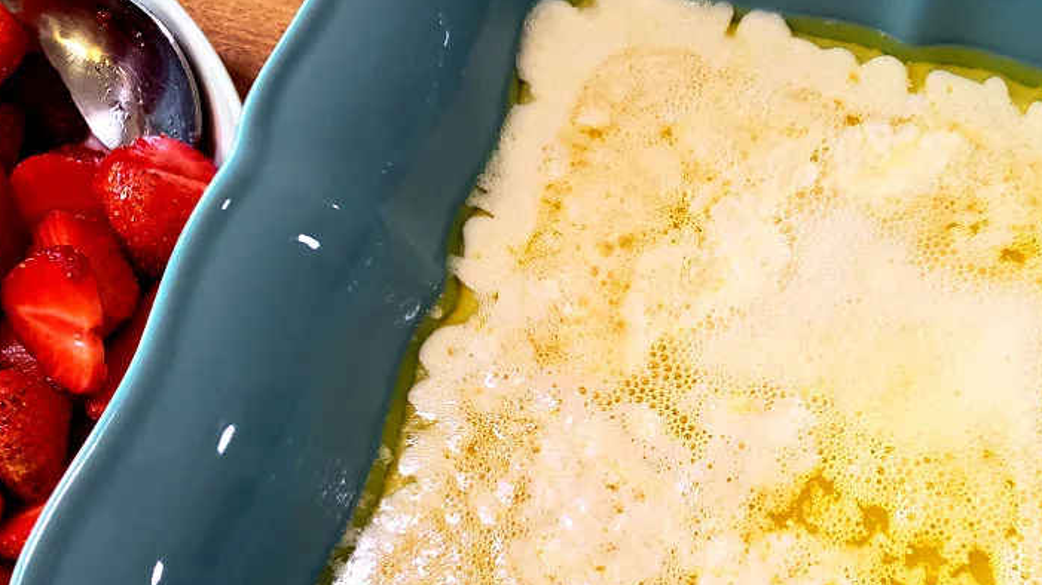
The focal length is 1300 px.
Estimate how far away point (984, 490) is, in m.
0.29
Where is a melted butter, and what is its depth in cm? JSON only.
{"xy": [843, 507], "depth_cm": 29.5}
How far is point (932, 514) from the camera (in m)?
0.29
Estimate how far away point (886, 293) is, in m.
0.31
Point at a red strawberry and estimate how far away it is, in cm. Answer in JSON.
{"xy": [58, 316], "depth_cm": 29.0}
